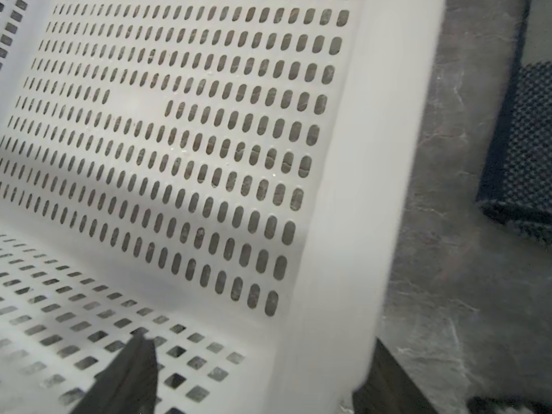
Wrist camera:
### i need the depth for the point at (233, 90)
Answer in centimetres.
20.0 cm

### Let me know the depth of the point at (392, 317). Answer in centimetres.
17.0 cm

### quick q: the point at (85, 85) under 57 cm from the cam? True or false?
true

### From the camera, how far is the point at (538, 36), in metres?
0.146 m

